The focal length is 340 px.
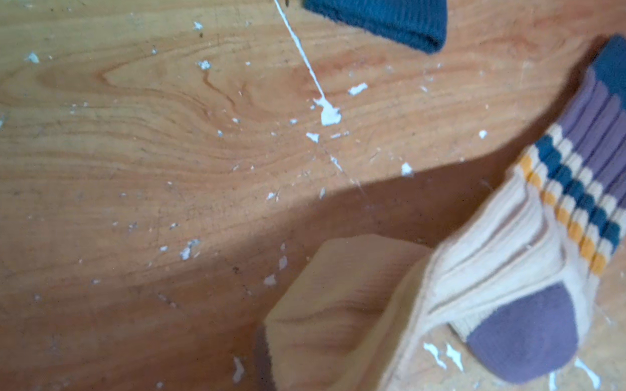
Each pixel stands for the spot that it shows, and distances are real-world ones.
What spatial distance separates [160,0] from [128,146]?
0.065 metres

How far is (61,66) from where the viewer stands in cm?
12.4

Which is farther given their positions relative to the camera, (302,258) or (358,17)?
(358,17)

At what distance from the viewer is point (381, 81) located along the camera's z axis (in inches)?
6.67

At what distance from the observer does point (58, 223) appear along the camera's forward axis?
108mm

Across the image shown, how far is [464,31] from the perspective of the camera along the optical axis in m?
0.196

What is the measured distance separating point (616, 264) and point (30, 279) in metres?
0.253

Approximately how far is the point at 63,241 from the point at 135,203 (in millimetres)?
26

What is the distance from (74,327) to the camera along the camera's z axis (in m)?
0.100

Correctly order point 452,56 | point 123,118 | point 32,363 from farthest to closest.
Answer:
point 452,56
point 123,118
point 32,363

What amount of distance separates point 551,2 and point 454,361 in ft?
0.678

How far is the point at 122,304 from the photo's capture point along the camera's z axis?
0.107 metres

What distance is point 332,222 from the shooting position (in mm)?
139

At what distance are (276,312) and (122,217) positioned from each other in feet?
0.210

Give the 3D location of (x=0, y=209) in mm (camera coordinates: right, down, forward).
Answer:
(-106, 4, 103)

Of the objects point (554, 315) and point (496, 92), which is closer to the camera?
point (554, 315)

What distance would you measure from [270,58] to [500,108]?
120 millimetres

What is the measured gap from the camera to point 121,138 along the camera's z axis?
0.123 m

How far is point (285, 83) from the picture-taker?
152mm

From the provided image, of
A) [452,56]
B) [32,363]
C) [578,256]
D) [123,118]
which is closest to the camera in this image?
[32,363]

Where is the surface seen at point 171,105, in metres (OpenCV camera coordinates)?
(-0.057, -0.033, 0.133)

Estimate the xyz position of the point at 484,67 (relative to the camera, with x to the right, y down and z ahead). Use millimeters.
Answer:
(88, -61, 192)
